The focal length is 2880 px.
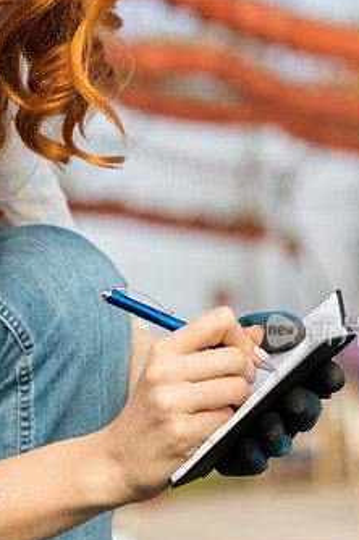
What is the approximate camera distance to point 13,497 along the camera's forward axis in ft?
6.98

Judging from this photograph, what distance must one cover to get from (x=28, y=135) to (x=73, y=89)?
88 millimetres

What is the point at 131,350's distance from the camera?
112 inches

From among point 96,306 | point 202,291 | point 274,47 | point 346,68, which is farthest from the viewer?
point 202,291

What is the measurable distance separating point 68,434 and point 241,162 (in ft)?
97.0

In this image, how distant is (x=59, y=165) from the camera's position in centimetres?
302

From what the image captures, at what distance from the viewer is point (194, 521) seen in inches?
588

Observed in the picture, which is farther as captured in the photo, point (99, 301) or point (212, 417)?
point (99, 301)

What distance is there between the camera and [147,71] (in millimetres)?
17735

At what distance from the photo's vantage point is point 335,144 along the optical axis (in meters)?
23.7

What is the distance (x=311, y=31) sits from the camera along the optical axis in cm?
1703

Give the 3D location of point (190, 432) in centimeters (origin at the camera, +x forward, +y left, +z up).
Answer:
(202, -1, -11)

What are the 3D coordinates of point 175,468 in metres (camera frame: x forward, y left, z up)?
(2.06, 0.00, -0.14)

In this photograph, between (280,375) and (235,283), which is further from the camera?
(235,283)

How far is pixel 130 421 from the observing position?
81.5 inches

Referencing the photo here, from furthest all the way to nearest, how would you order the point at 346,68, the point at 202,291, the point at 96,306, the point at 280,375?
the point at 202,291
the point at 346,68
the point at 96,306
the point at 280,375

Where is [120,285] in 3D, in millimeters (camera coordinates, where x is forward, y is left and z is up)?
(2752, 56, -15)

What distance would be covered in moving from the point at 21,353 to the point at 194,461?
1.79ft

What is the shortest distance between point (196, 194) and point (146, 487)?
27.9m

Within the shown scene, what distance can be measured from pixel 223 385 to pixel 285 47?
14.5 metres

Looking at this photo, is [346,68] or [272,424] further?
[346,68]

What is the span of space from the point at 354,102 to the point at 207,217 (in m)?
4.69

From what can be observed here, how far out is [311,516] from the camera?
15.2 meters
